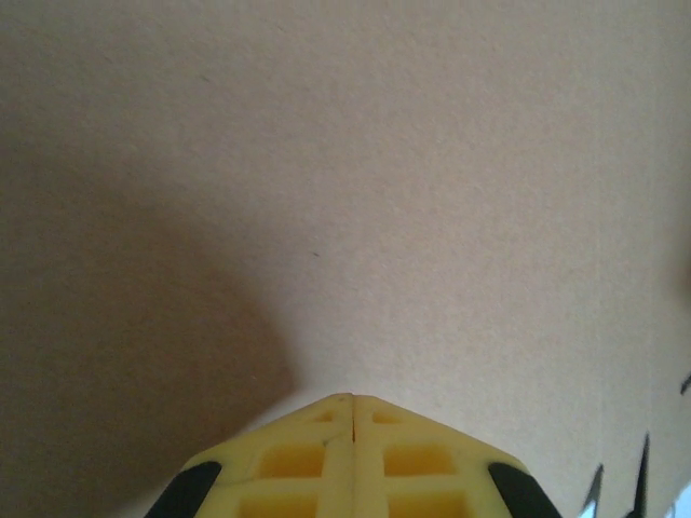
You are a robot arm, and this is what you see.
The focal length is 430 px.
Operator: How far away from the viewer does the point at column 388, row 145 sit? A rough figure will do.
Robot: It's about 0.13m away.
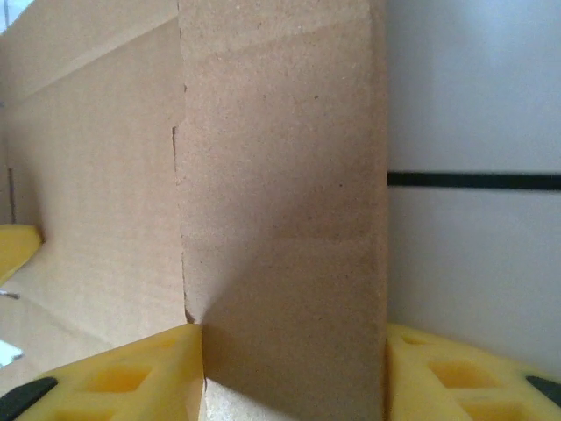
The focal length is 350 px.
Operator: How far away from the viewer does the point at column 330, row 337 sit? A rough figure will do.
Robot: It's about 0.08m away.
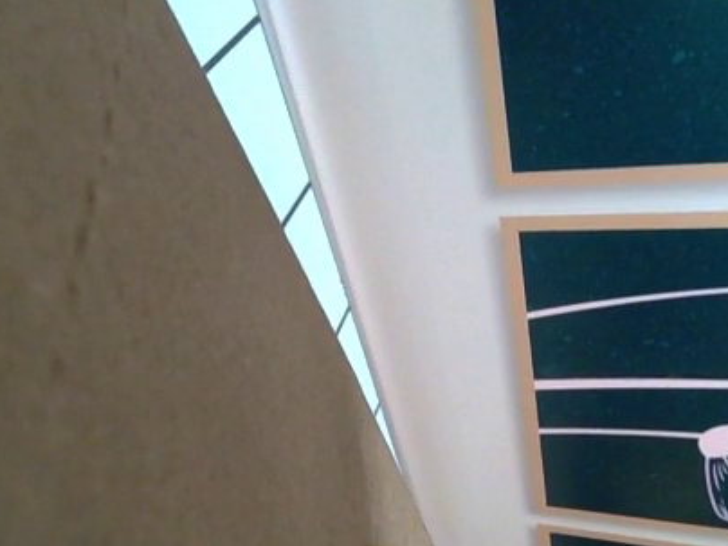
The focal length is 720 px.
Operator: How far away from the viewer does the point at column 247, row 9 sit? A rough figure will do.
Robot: It's about 0.37m away.
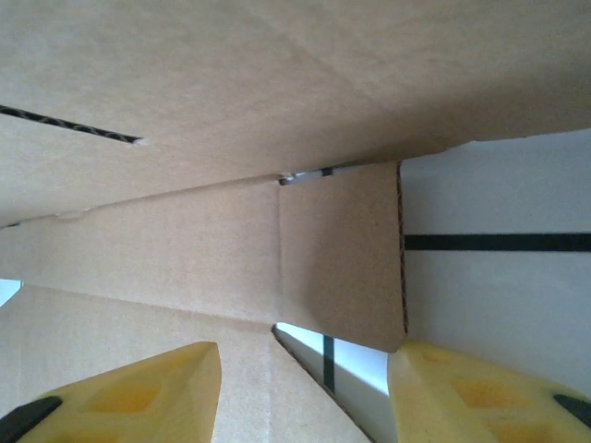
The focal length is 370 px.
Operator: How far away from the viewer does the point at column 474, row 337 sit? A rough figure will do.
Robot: It's about 0.08m away.
